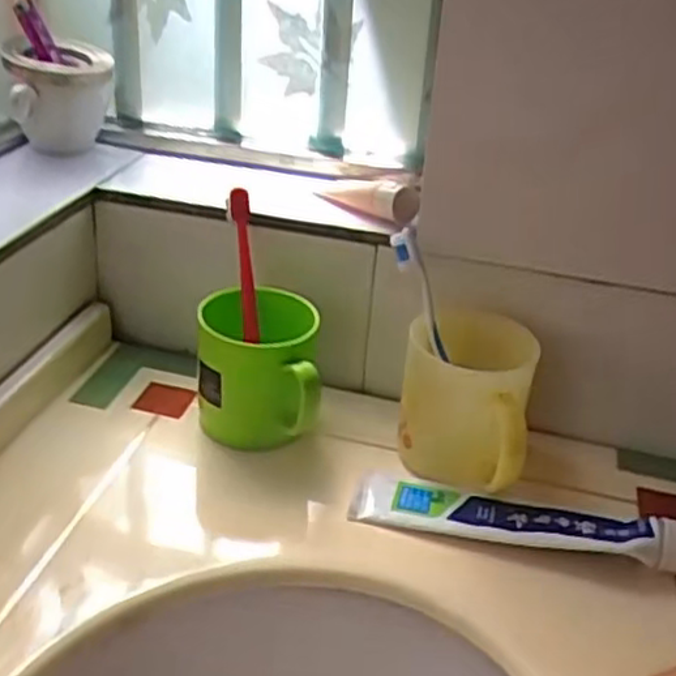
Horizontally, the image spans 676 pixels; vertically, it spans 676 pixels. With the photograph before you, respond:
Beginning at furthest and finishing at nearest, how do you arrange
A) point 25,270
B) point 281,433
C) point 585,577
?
1. point 25,270
2. point 281,433
3. point 585,577

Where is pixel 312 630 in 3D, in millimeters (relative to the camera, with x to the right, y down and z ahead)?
(-16, 184, 541)

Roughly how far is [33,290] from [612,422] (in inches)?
18.41

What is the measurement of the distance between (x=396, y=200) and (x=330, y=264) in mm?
70

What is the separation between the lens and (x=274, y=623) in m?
0.541

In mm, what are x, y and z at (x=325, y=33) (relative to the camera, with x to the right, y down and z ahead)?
(-10, -239, 681)

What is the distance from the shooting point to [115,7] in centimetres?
71.2

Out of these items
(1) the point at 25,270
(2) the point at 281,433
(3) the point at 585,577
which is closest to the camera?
(3) the point at 585,577

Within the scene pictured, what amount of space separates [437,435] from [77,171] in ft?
1.278

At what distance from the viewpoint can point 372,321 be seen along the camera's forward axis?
67.5 centimetres

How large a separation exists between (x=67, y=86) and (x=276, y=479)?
34.8cm

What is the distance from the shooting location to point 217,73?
2.357ft

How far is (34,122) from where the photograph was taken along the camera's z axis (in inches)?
27.01

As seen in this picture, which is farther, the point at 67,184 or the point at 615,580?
the point at 67,184

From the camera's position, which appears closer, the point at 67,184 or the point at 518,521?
the point at 518,521

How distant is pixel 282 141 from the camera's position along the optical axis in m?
0.729

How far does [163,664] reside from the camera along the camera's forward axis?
53.8 centimetres

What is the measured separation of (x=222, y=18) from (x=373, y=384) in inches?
12.28

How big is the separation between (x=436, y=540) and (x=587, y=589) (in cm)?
9.7

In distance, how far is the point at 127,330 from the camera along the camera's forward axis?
72.4 cm

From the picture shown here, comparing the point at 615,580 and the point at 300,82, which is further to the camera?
the point at 300,82

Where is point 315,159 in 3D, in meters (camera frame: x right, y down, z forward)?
(-0.019, -0.150, 0.733)

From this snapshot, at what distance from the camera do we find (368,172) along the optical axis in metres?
0.733
